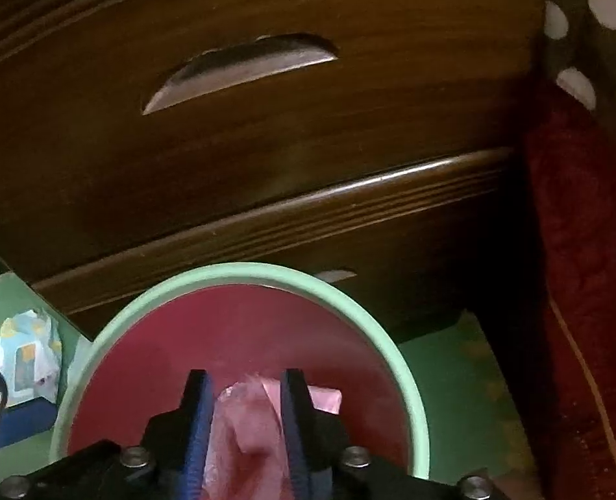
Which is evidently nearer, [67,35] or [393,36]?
[67,35]

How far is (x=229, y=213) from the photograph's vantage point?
0.828 feet

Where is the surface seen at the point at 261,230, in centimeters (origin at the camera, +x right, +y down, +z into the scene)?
(-3.1, -1.3, 26.9)

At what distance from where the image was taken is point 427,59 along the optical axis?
201 millimetres

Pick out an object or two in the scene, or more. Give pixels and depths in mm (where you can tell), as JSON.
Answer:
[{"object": "crumpled pink wrapper", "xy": [249, 486]}, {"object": "green-rimmed bin", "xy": [93, 362], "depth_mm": 247}]

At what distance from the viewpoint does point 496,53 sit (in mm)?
206

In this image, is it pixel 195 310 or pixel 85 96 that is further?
pixel 195 310

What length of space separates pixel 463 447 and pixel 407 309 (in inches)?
7.36

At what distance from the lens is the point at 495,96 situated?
0.23m

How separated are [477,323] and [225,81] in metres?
0.45

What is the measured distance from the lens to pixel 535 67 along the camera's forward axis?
0.721 feet

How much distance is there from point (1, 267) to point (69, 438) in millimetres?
641

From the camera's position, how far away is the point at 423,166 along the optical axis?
0.27m

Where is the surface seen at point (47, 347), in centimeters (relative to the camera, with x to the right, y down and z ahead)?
(-39.5, 14.6, 50.5)

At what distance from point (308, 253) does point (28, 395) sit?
1.593 feet

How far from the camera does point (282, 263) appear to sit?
0.30 metres

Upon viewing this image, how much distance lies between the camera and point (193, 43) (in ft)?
0.52
